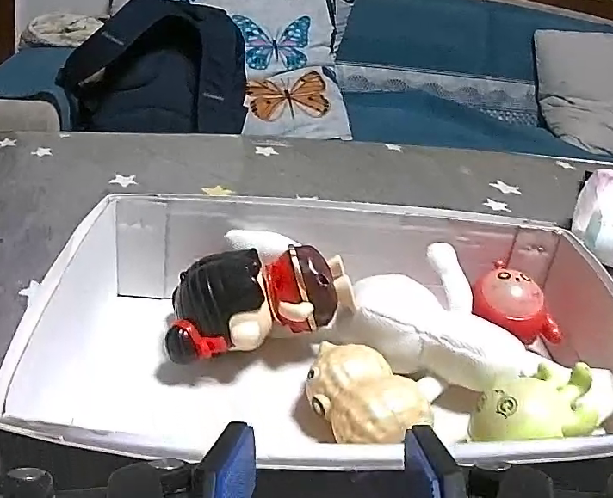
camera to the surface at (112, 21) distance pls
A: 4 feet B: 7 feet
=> A
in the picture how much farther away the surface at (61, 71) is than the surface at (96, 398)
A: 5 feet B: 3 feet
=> B
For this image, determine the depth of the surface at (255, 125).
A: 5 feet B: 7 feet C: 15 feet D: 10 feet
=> A
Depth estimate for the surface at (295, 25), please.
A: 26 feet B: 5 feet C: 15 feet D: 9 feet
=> B
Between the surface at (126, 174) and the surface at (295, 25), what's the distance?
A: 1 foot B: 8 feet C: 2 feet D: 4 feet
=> D
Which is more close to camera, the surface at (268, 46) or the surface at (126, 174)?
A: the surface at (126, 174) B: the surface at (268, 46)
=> A
